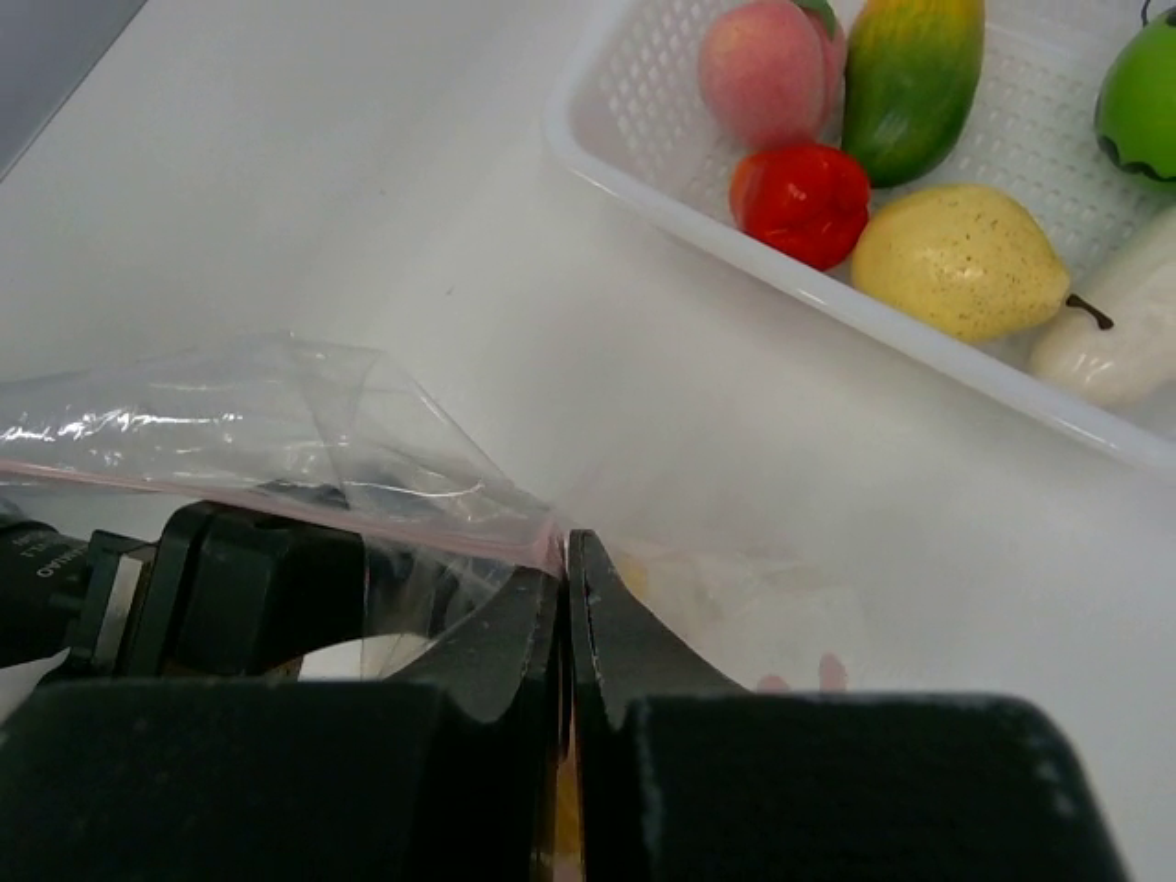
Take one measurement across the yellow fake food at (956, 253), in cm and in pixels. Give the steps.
Physical span ≈ 8.7 cm
Edge pixels: (877, 214), (1061, 306)
Span in the image = √((1061 − 877)² + (306 − 214)²) = 206 px
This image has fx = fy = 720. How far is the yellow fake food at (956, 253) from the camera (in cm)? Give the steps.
Distance from the camera = focal length × physical span / span in the image = 720 × 8.7 / 206 = 30.4 cm
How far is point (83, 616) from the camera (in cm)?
11.3
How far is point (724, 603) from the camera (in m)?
0.367
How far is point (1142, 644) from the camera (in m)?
0.327
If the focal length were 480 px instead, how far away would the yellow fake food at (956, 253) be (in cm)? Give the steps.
Distance from the camera = focal length × physical span / span in the image = 480 × 8.7 / 206 = 20.3 cm
